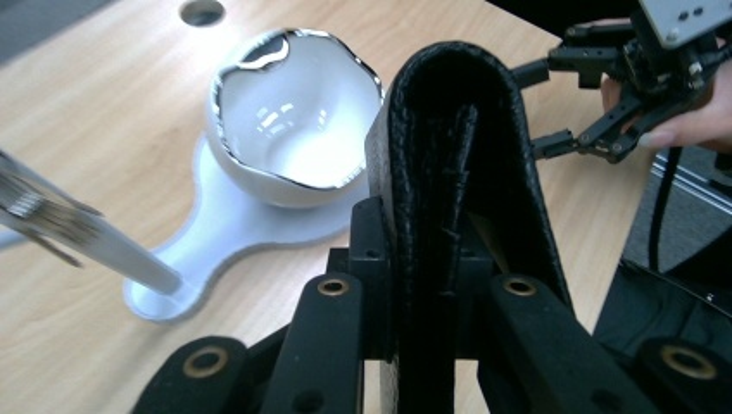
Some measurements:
closest to cam between the spot at pixel 453,161 and the spot at pixel 705,213?

The spot at pixel 453,161

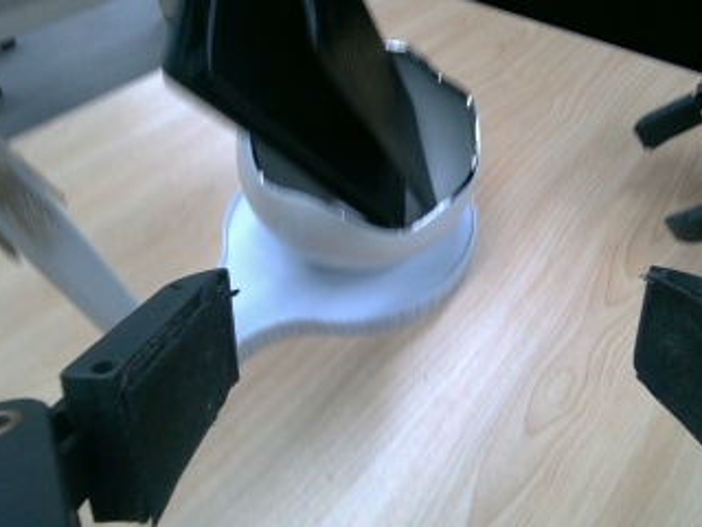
closest to cam between the spot at pixel 628,242 and the spot at pixel 163,200?

The spot at pixel 628,242

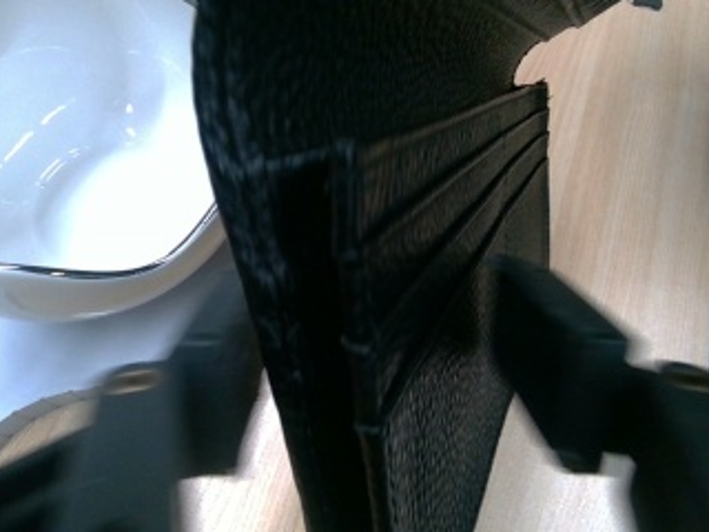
closest to cam between the spot at pixel 21,218 and the spot at pixel 603,351?

The spot at pixel 603,351

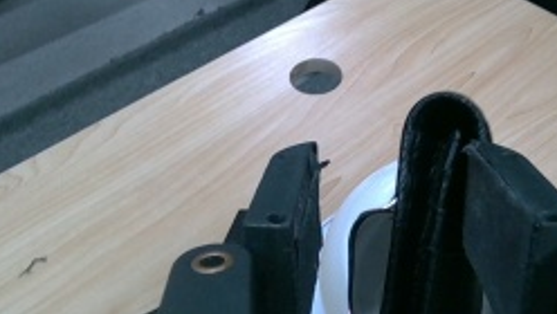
closest to cam between the spot at pixel 212,279 and the spot at pixel 347,283?

The spot at pixel 212,279

